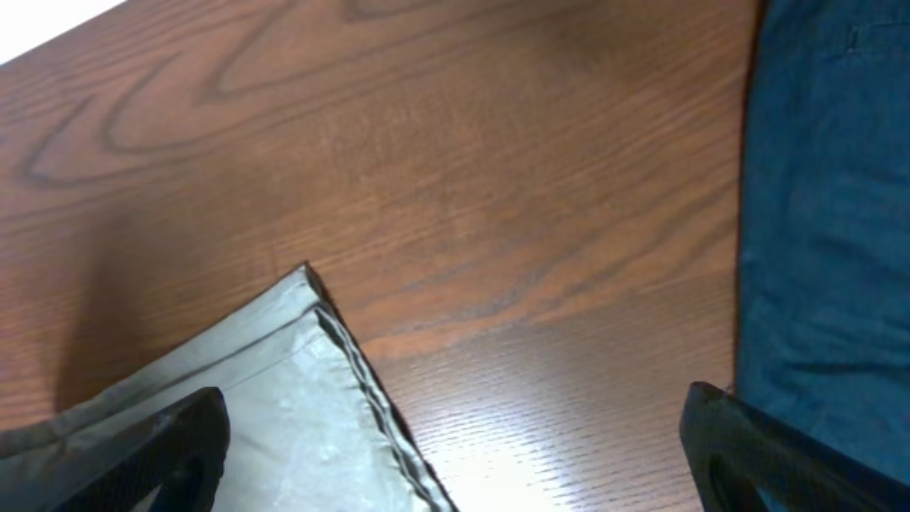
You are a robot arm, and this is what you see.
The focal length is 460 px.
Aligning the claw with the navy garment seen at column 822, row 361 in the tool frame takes 0.212 m to the right and 0.094 m down.
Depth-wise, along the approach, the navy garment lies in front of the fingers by 0.142 m.
